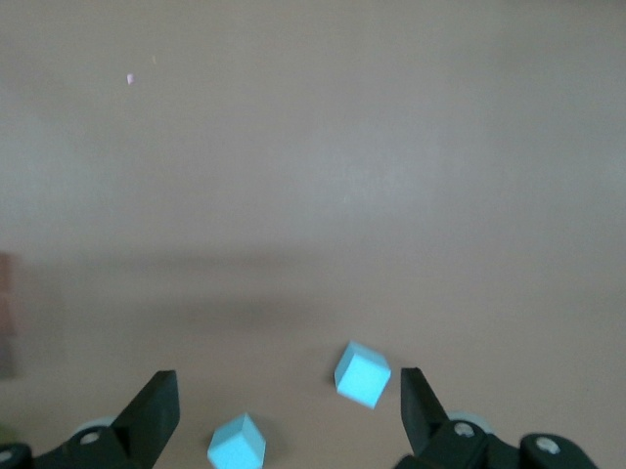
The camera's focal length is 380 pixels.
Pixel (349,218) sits 23.0 inches from the camera.
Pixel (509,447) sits 4.1 inches from the camera.
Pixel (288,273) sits 23.2 inches from the camera.
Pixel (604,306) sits 23.8 inches from the camera.
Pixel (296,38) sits 22.2 inches from the camera.
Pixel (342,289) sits 23.3 inches from the camera.
